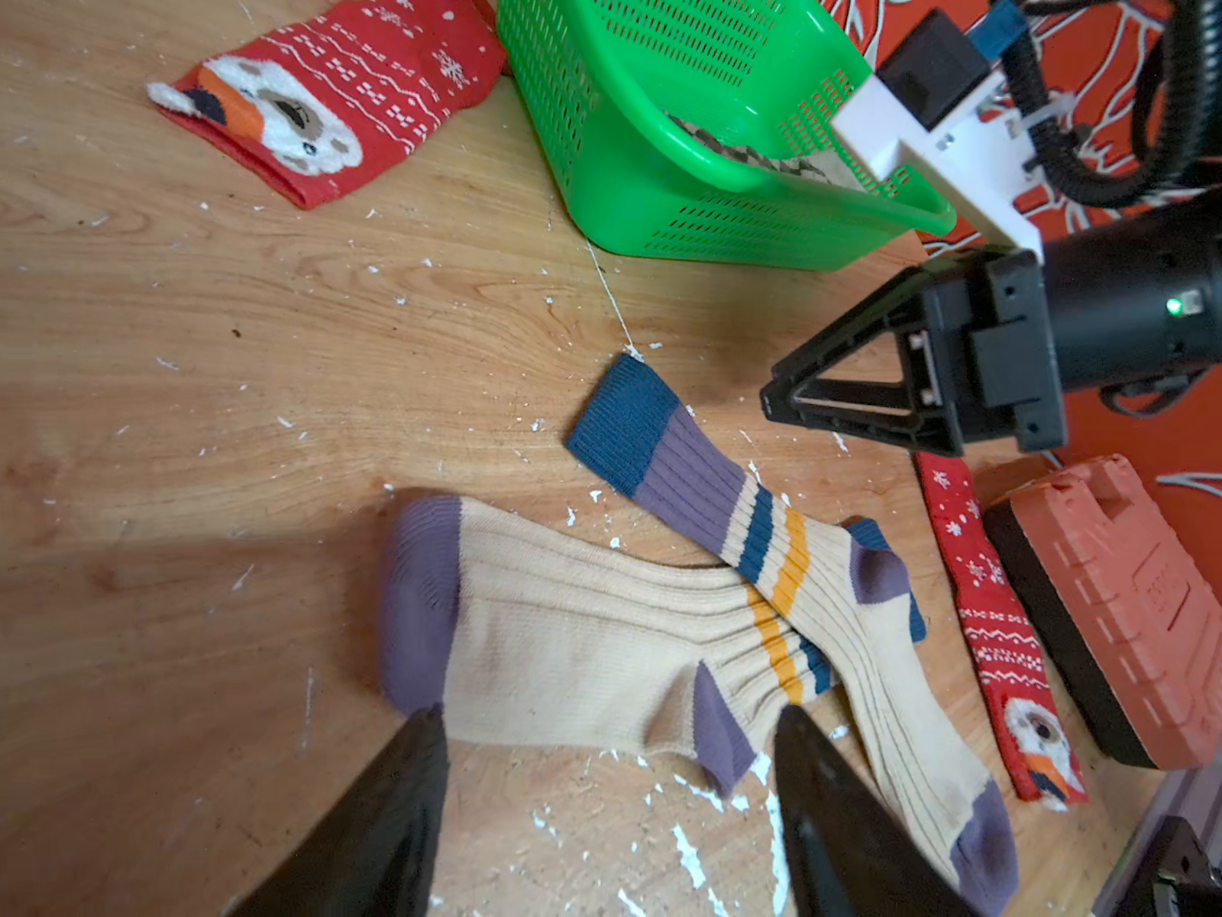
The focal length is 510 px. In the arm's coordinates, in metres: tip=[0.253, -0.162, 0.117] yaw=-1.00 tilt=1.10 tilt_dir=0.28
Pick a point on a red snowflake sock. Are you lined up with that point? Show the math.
Red snowflake sock: at (1039, 759)
Where the gripper would land if lowered vertically: (448, 756)
Offset right in the image ≈ 0.358 m
Offset up in the image ≈ 0.004 m
Image right, in the arm's axes = (cos(yaw), sin(yaw)) = (cos(-1.00), sin(-1.00)) = (0.540, -0.841)
Image up, in the arm's axes = (-sin(yaw), cos(yaw)) = (0.841, 0.540)
Move = offset right × image right + offset up × image up = 0.358 × (0.540, -0.841) + 0.004 × (0.841, 0.540) = (0.197, -0.299) m
New position = tip + move = (0.253, -0.162) + (0.197, -0.299) = (0.450, -0.461) m
Distance to move = √(0.197² + (-0.299)²) = 0.358 m
Lined up (within 0.02 m)? 0.358 ≥ 0.02, so no
